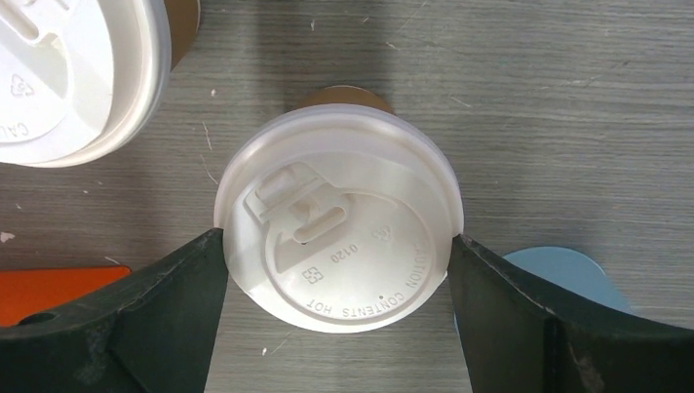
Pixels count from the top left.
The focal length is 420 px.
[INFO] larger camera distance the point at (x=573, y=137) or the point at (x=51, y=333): the point at (x=573, y=137)
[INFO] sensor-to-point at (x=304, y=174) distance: 0.133 m
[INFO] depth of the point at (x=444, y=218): 0.141 m
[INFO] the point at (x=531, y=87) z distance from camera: 0.220 m
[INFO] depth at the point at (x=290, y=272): 0.149 m
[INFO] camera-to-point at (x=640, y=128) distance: 0.231 m
